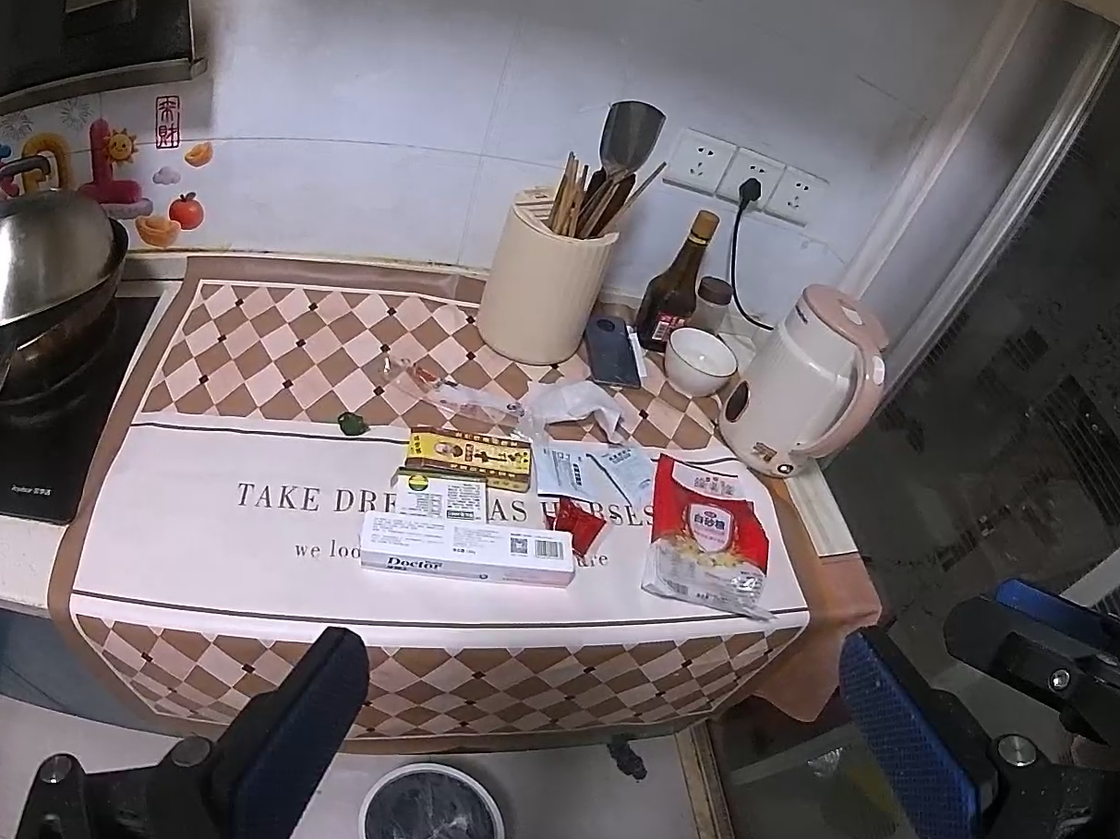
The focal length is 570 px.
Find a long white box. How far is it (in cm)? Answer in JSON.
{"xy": [395, 543], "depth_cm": 52.5}
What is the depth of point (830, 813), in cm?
87.1
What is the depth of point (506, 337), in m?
0.76
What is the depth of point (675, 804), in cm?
117.2
